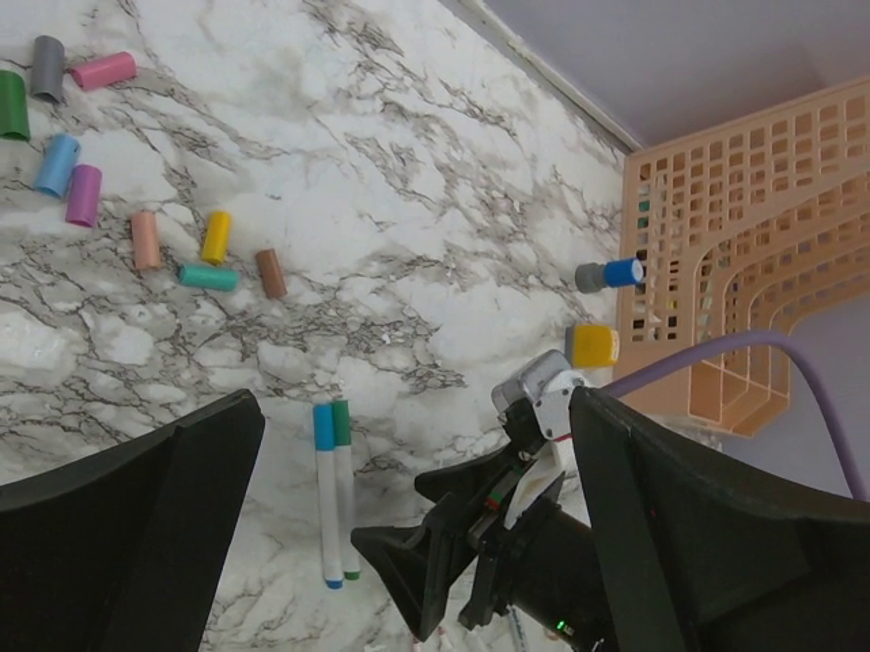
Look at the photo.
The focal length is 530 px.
Where's the yellow cap at x=219, y=220 relative to the claw, left or right? Tell me briefly.
Left, as far as I can tell.
Where's the white pen at x=324, y=433 relative to the claw, left or right? Tell me briefly.
Left, as far as I can tell.
How far off is the yellow cap at x=219, y=220 from whoever took this picture? Roughly is fine. Tell me briefly.
Looks like 315 mm.
